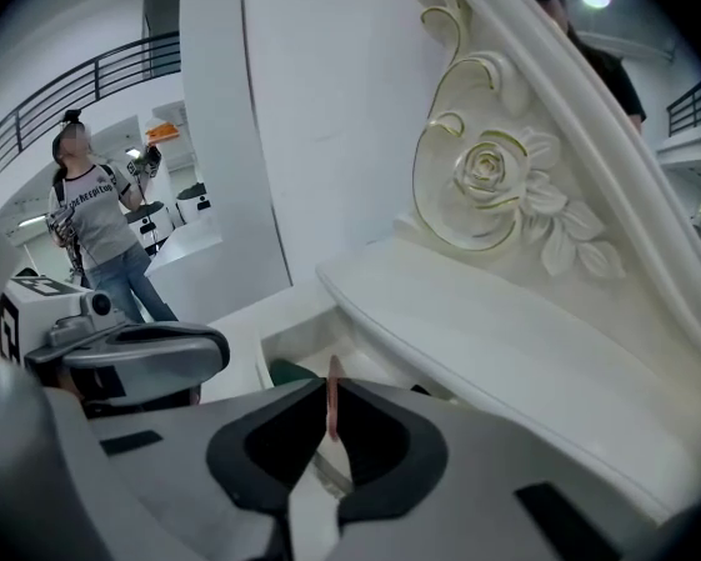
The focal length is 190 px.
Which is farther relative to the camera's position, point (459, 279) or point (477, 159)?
point (459, 279)

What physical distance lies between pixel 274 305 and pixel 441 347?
262mm

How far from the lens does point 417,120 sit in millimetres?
177

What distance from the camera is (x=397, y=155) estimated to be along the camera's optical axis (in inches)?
8.61

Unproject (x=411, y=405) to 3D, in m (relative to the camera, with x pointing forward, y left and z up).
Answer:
(0.072, -0.027, -0.054)

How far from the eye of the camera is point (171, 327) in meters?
0.09

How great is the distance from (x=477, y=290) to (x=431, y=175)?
0.12 metres

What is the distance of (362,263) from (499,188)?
0.14m

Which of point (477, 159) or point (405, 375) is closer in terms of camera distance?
point (477, 159)

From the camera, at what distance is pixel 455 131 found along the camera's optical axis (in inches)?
5.15

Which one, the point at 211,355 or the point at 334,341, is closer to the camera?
the point at 211,355

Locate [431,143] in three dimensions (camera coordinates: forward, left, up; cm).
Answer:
(15.2, -8.0, 13.1)

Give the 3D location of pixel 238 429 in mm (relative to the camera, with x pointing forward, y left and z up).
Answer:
(48, 37, -51)

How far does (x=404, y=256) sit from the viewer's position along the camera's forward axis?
0.678 ft

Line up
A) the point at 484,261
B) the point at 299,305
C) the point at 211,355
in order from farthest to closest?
the point at 299,305
the point at 484,261
the point at 211,355

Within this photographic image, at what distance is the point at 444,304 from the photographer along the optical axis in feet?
0.46

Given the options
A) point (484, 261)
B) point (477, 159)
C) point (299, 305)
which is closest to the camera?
point (477, 159)

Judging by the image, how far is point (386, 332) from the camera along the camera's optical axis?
0.406 ft

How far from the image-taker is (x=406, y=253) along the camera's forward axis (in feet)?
0.70

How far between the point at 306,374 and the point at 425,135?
25.7 cm

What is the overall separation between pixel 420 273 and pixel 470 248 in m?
0.06

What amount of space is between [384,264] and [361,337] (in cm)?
8.2

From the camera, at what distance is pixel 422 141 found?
157 millimetres
